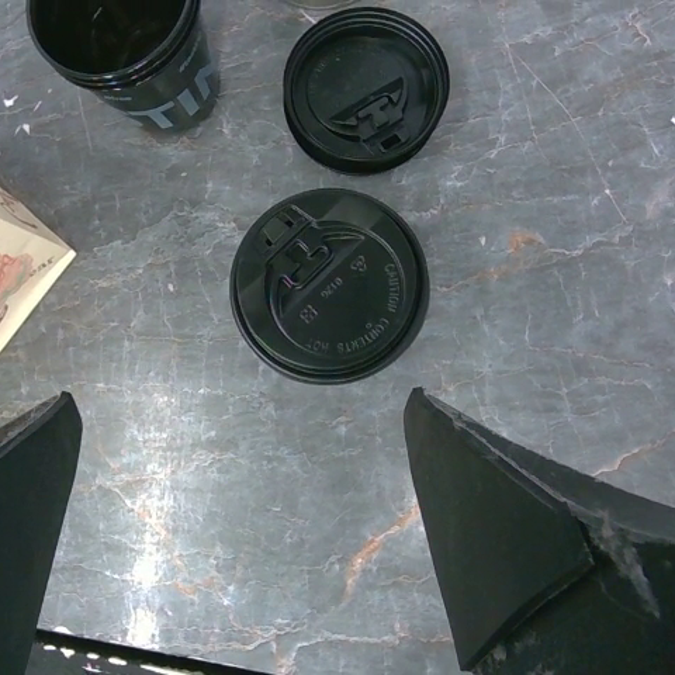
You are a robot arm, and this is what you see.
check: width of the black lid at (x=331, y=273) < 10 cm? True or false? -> true
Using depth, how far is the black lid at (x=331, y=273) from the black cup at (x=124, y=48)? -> 19.6 cm
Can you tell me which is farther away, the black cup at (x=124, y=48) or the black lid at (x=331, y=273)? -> the black cup
